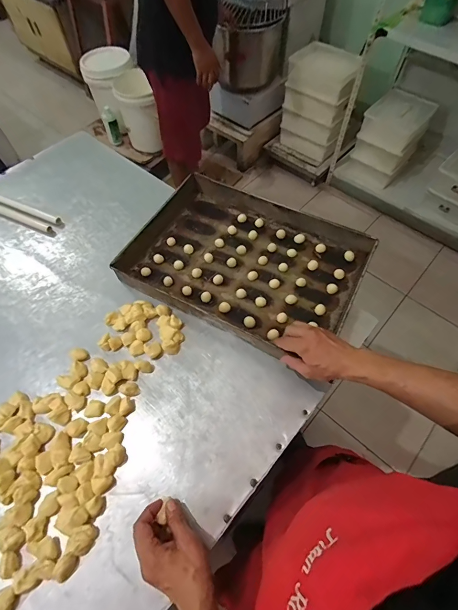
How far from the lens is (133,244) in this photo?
80.4 centimetres

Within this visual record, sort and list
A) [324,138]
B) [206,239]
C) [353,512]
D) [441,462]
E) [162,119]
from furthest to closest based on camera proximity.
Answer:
[324,138] > [162,119] > [441,462] > [206,239] > [353,512]

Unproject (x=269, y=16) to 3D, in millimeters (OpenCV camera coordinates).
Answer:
(201, -1419, 1623)

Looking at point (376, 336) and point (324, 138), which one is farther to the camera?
point (324, 138)

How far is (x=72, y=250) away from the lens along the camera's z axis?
0.834 metres

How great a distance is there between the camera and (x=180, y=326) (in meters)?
0.704

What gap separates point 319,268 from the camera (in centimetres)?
78.1

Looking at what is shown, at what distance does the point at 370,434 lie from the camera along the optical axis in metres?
1.496

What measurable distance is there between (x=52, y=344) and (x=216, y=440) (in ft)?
1.302

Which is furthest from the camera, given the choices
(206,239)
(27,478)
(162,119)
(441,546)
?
(162,119)

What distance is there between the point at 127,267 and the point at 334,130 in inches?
62.75

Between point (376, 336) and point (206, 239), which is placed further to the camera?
point (376, 336)

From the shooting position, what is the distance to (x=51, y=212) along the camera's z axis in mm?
895

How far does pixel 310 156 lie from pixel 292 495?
1948mm

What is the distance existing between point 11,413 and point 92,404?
145 millimetres

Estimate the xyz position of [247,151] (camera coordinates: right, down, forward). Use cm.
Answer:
(11.9, -99.5, 212.9)

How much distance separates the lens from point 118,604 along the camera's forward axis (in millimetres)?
489

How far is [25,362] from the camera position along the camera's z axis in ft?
2.213

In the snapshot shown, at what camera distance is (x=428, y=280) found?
68.84 inches

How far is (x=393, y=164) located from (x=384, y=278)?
622 millimetres

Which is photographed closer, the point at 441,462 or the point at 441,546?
the point at 441,546

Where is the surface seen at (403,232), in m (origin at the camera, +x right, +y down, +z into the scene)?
(0.969, -0.404, 1.829)

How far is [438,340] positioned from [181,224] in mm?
1448
